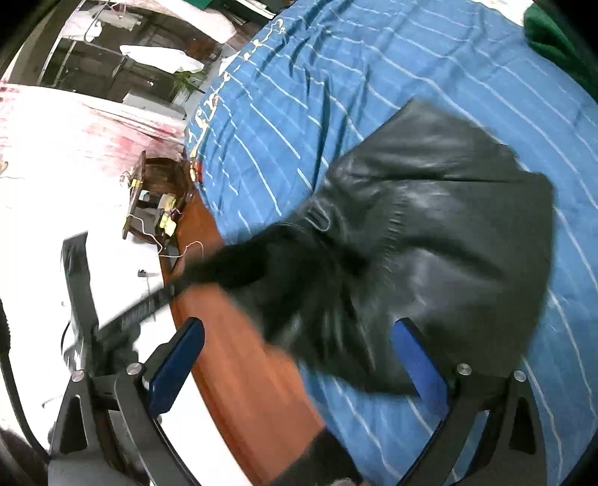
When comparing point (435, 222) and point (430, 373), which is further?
point (435, 222)

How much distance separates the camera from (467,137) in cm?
12.8

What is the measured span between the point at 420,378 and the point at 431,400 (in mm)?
12

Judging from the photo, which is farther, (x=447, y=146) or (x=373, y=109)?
(x=373, y=109)

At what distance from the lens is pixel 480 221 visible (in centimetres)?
12.3

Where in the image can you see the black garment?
(430, 232)

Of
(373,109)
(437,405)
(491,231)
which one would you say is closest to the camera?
(437,405)

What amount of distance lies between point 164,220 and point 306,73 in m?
1.562

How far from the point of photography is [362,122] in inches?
8.45

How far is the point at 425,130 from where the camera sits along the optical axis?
0.150m

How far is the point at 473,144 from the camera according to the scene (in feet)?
0.410

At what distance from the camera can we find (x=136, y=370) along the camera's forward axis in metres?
0.061

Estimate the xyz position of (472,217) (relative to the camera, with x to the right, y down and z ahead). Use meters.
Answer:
(0.124, -0.025, 0.127)

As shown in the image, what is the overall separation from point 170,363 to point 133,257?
1.752m

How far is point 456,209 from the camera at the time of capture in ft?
0.440

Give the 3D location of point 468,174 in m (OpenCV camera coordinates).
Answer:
(0.128, -0.058, 0.129)

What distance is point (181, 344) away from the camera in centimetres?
8.2

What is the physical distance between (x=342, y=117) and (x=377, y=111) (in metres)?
0.042
